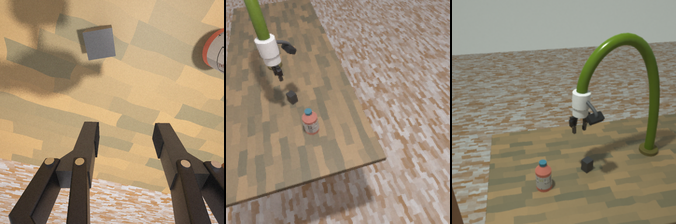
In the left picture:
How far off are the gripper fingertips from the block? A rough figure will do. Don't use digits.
one hundred forty-seven millimetres

